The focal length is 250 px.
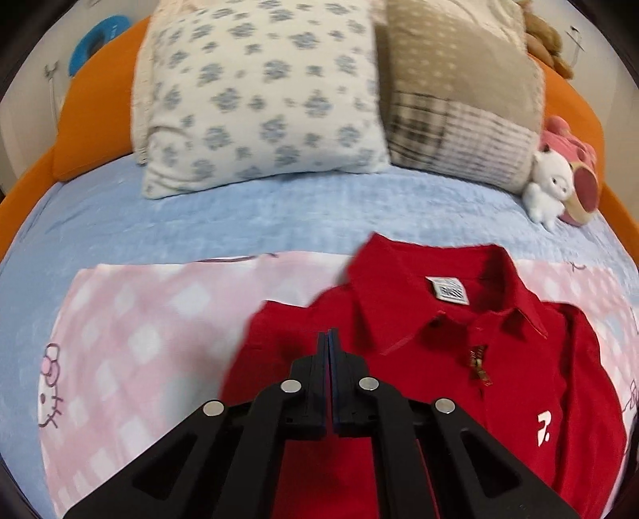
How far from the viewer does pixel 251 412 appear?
6.3cm

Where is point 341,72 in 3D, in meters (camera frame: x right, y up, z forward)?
(0.027, 0.274, 0.251)

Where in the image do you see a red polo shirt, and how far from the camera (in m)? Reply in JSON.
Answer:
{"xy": [459, 359], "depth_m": 0.168}

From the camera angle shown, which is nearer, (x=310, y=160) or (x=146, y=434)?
(x=146, y=434)

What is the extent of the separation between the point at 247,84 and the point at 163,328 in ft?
0.98

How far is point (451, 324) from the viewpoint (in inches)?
6.34

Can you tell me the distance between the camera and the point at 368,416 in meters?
0.07

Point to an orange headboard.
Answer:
[92,119]

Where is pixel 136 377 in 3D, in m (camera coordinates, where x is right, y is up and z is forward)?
(-0.172, -0.095, 0.168)

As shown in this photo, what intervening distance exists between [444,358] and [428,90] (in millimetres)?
371

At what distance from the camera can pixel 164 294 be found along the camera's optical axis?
22.0 cm

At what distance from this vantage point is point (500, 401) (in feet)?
0.47

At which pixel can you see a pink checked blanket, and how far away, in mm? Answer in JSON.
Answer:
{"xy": [139, 339], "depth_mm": 189}

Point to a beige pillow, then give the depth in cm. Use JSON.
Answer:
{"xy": [459, 100], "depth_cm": 26.4}

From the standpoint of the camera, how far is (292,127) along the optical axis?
273 millimetres

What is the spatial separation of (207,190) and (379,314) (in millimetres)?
303

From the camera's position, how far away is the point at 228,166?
29.8 centimetres

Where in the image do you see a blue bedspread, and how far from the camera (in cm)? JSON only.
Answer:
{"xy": [279, 208], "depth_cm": 30.4}

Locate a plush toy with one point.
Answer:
[547,187]

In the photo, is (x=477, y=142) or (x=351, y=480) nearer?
(x=351, y=480)

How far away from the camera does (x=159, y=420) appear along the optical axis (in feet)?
0.49

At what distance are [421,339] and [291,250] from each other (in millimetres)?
155

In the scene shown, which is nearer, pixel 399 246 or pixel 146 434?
pixel 146 434
